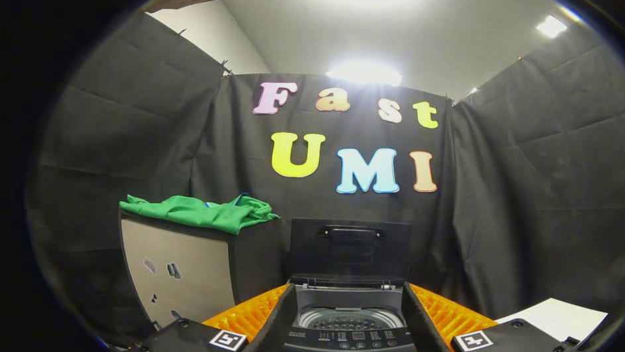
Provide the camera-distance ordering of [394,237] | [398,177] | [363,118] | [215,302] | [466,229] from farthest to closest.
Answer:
1. [363,118]
2. [398,177]
3. [466,229]
4. [394,237]
5. [215,302]

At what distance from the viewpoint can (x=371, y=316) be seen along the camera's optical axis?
0.474 meters

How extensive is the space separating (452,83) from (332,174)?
2.548 metres

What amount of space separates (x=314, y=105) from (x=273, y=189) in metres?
0.697

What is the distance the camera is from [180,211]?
34.7 centimetres

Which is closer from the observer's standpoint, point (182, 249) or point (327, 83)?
point (182, 249)

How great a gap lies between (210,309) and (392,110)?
152.0 centimetres

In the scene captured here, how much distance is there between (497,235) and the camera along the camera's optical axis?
72.5 centimetres

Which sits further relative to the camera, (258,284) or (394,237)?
(394,237)

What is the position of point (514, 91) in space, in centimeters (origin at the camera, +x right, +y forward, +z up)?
(104.9, 70.4, 61.0)

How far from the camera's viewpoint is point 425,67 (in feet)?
7.185

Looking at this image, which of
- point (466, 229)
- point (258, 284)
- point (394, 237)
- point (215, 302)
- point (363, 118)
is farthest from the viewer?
point (363, 118)

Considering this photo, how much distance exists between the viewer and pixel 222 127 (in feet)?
4.193

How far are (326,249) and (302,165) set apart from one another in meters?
0.766

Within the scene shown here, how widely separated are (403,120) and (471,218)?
0.847 m

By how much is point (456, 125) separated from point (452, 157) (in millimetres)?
303

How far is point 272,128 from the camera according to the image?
4.425ft

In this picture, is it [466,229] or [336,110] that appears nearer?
[466,229]

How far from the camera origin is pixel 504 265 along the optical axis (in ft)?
2.023

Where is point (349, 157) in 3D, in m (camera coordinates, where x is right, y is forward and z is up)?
(0.213, 1.269, 0.130)

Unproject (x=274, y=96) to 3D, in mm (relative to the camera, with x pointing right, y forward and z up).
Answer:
(-285, 1410, 637)

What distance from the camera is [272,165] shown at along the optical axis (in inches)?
50.00

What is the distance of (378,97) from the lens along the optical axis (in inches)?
55.17
